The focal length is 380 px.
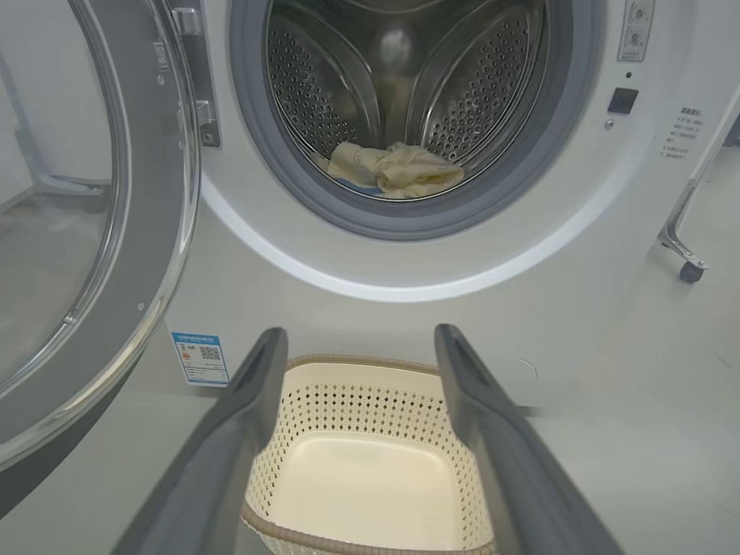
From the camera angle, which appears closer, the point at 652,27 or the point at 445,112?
the point at 652,27

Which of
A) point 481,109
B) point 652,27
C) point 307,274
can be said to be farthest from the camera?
point 481,109

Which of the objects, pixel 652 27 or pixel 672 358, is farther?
pixel 672 358

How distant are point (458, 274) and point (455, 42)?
37.1 cm

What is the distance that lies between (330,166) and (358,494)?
425 millimetres

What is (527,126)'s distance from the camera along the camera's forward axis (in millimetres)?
358

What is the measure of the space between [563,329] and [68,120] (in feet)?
1.641

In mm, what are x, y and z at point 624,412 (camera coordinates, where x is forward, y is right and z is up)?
(612, 402, -213)

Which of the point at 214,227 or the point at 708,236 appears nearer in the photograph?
the point at 214,227

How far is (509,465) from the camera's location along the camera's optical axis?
0.217 feet

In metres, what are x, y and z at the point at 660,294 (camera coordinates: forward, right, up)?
(0.912, 0.688, -0.041)

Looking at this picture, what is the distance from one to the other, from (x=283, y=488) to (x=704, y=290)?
107.9cm

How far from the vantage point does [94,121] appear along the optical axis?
0.201m

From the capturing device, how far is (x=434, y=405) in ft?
1.523

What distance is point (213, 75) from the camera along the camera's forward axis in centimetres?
29.9

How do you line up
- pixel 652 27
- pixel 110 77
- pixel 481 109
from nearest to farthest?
pixel 110 77 < pixel 652 27 < pixel 481 109

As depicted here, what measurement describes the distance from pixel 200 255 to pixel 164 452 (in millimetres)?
273

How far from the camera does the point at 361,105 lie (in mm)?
600

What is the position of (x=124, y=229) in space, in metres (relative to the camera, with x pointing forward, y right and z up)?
(0.231, -0.154, 0.030)

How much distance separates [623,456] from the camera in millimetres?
545

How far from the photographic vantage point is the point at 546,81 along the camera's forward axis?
0.327 meters

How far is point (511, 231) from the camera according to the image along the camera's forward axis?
0.397 meters

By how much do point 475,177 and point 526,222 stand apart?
0.069 m
